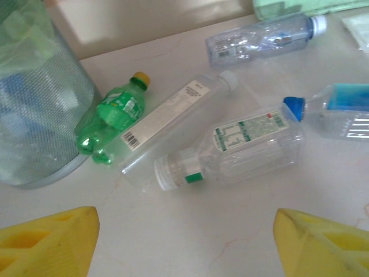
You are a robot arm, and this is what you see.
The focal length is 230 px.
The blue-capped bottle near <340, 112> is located 8.8 in from the end effector's fingertips.
